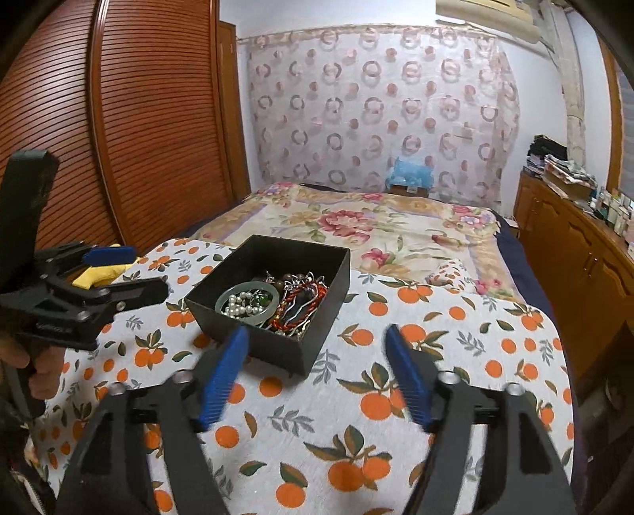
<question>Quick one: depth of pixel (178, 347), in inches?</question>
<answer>About 9.0 in</answer>
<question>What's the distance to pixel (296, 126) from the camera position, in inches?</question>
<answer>About 74.1 in</answer>
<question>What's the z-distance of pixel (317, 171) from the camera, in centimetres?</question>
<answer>About 206.0 cm</answer>
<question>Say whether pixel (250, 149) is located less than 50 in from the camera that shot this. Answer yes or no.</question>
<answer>No</answer>
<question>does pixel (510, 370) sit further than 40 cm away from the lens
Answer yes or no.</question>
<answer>No</answer>
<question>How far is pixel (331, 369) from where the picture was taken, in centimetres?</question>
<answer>About 20.7 cm</answer>
